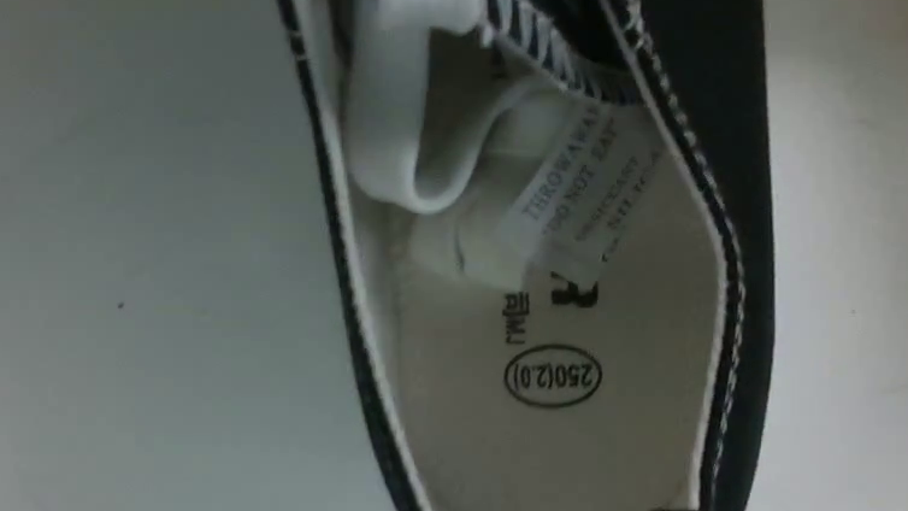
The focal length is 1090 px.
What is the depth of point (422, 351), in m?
0.200
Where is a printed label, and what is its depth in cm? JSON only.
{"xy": [565, 221], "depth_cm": 17.4}
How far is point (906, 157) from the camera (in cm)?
21.2
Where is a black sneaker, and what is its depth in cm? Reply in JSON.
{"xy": [523, 24], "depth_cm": 13.2}
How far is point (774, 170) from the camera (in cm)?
21.3
